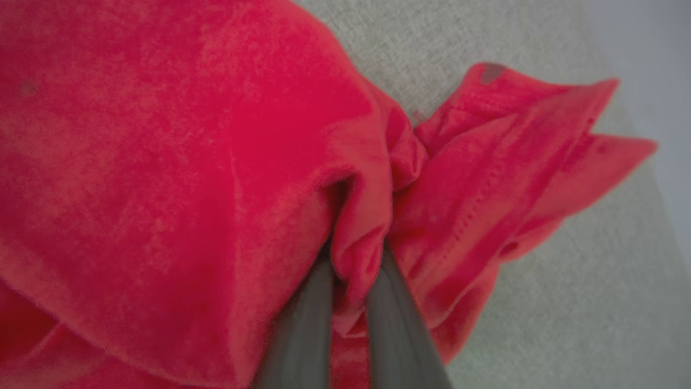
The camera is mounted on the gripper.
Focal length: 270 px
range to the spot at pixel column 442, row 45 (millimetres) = 109
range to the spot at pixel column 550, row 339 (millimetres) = 136
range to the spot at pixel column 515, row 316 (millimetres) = 127
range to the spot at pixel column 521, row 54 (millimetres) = 114
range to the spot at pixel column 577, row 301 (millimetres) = 140
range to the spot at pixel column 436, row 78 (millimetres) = 109
